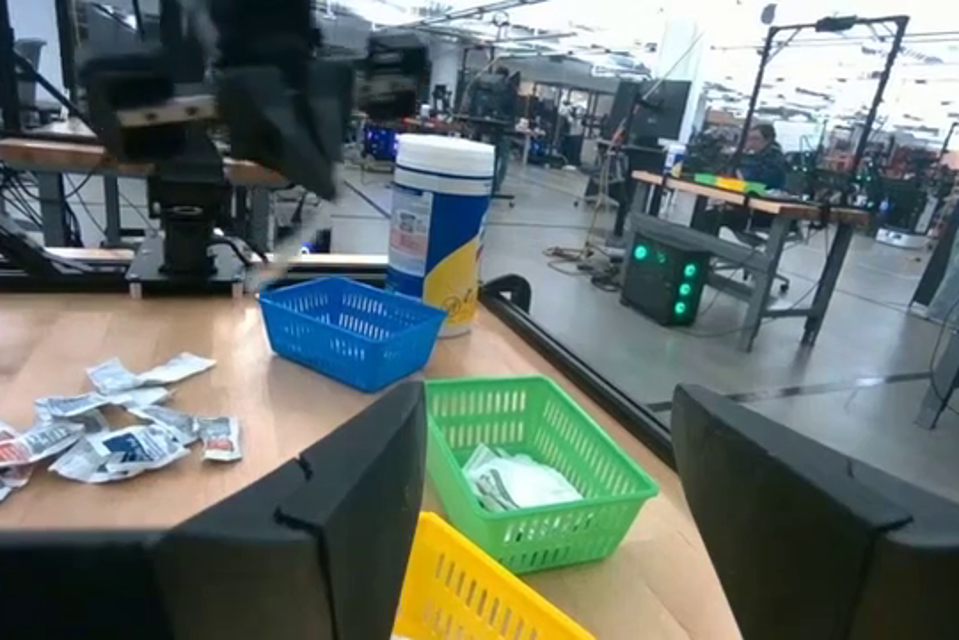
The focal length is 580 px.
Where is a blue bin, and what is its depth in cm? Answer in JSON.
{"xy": [354, 347], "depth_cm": 51.1}
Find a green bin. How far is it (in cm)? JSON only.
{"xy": [515, 415], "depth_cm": 45.3}
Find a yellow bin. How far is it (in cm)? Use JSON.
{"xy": [464, 598], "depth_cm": 26.7}
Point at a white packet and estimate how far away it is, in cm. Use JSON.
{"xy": [221, 432], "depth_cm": 43.1}
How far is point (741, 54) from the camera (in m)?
4.078
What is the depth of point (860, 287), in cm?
438.3
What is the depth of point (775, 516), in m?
0.072
